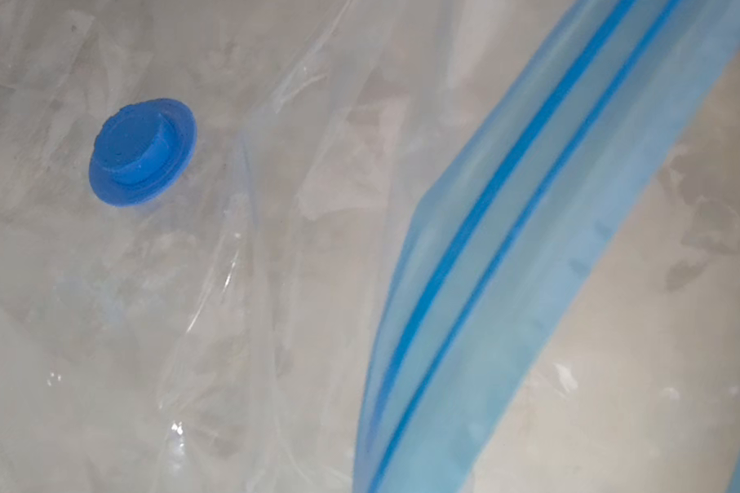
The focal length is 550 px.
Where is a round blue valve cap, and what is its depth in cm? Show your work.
Position in the image: (146, 138)
Endpoints: (93, 151), (192, 151)
Size in pixels = 192 - 93 = 99 px
True size ~ 4.6 cm
Depth = focal length * true size / size in pixels = 550 * 4.6 / 99 = 25.6 cm
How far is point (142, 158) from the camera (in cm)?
25.8
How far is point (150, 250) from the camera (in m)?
0.27
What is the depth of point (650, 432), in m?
0.30
